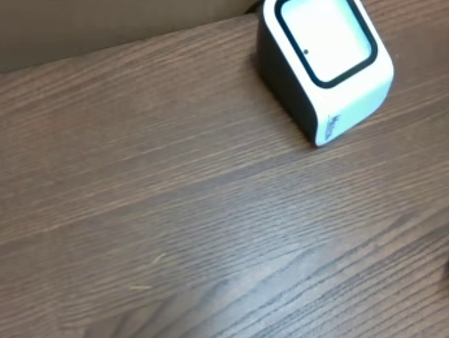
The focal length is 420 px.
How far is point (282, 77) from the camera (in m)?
0.376
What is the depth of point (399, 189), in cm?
40.5
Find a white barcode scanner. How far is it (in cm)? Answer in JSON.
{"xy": [326, 66], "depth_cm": 35.2}
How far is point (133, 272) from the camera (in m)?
0.359
